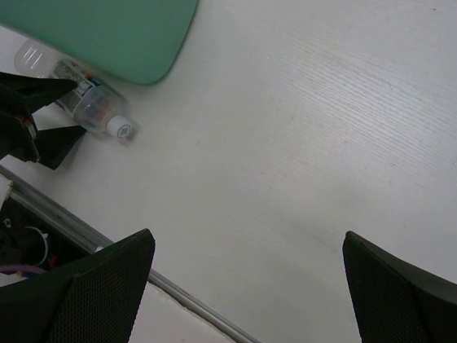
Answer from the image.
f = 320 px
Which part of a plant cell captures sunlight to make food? The chloroplast
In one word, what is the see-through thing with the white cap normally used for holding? Liquid
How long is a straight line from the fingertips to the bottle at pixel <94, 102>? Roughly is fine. 40 cm.
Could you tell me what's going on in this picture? A mostly bare pale tabletop is seen from above, with a clear, white-capped bottle beside a black gripper and part of a green object at the top left, and dark gripper fingers at the bottom edge.
